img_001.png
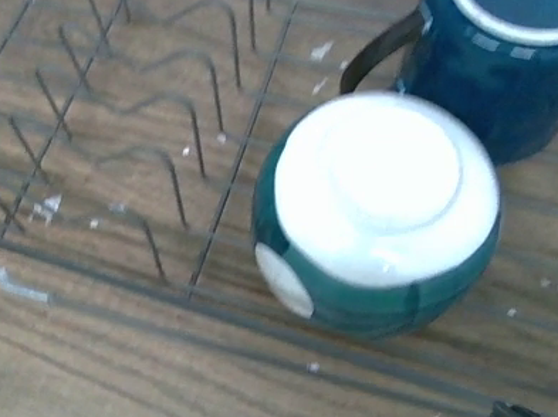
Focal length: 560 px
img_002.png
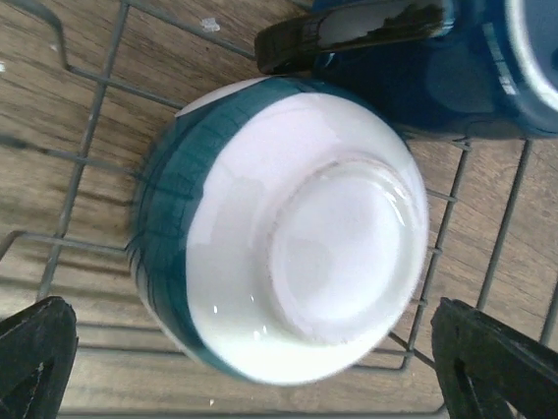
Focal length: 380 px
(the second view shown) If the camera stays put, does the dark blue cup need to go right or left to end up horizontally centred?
left

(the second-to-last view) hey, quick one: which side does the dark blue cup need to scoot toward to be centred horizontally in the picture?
left

